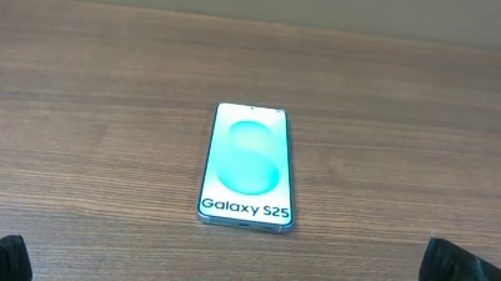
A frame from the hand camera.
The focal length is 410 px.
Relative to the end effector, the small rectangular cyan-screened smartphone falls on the right.
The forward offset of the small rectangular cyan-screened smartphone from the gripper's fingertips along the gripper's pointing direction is 0.184 metres.
